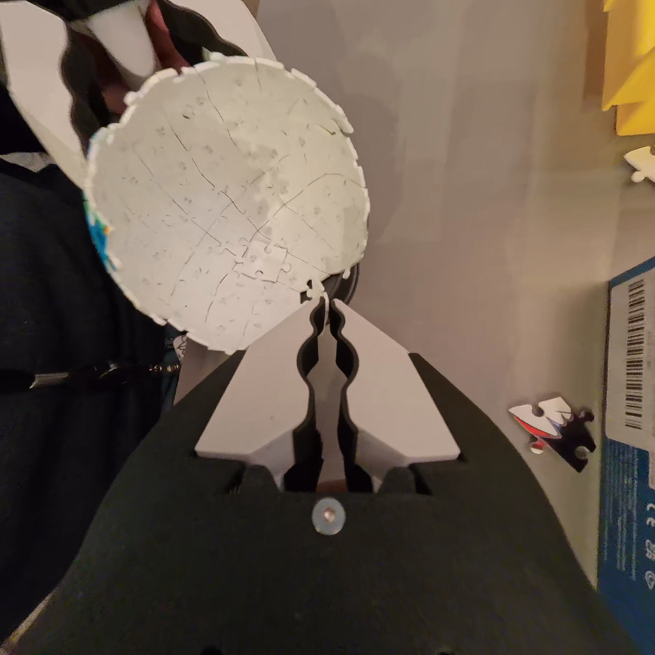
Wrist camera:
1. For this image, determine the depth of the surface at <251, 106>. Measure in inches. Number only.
5.2
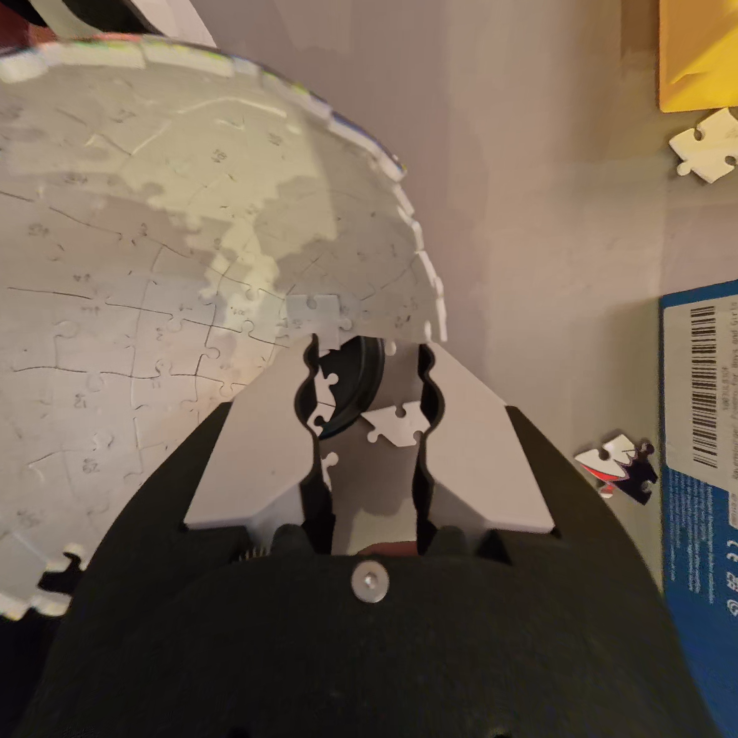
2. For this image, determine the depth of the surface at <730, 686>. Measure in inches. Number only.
4.9
